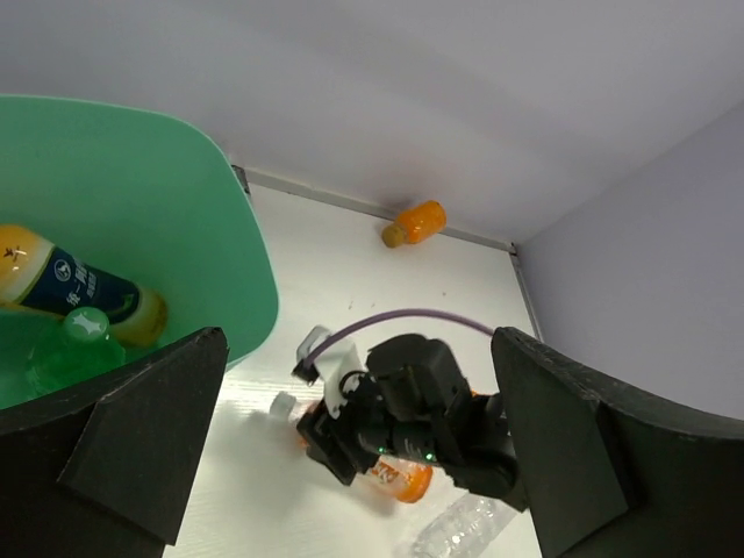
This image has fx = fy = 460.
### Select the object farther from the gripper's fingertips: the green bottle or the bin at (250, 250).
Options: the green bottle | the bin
the green bottle

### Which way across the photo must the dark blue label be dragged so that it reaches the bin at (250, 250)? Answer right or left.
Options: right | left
right

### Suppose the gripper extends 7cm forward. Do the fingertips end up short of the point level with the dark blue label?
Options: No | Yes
Yes

